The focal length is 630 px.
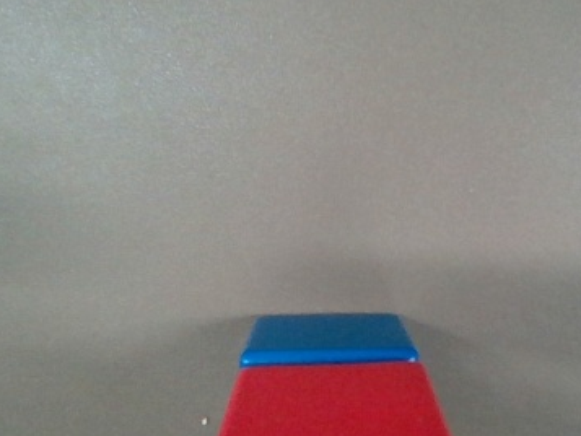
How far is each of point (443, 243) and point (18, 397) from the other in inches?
6.16

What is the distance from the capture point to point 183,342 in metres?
0.223

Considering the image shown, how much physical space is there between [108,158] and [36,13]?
0.050 meters

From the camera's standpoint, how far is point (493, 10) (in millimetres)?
208

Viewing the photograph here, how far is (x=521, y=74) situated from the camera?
0.686ft

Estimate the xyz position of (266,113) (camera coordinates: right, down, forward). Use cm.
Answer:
(-0.7, -3.5, 21.6)

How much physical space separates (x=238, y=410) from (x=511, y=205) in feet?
0.395

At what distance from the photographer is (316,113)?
0.215 m

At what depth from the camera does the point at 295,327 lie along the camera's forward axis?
20.2cm

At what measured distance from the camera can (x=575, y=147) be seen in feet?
0.687

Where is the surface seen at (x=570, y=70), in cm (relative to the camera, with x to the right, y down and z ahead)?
(9.6, -5.1, 20.8)

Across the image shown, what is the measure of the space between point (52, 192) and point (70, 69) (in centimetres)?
4.1

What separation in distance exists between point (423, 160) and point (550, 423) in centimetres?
10.8

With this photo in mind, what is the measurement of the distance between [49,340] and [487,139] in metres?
0.165

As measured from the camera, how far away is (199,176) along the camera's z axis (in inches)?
8.62

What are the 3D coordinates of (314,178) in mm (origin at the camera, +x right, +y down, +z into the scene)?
(9, -13, 216)

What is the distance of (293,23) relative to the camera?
0.213 metres

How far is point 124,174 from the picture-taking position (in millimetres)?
221
